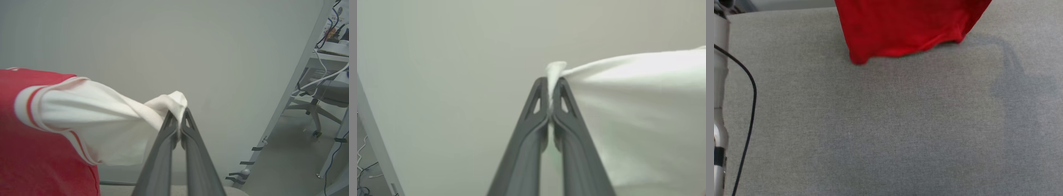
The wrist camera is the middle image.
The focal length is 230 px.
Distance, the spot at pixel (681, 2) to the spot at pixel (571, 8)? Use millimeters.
about 178 mm
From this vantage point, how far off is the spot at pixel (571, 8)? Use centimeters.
about 33.5 cm
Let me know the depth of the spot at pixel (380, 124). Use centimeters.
about 43.7 cm
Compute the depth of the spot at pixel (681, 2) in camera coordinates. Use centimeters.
about 33.0 cm
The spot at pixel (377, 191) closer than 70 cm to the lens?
no
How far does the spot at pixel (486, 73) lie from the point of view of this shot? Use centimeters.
about 38.5 cm
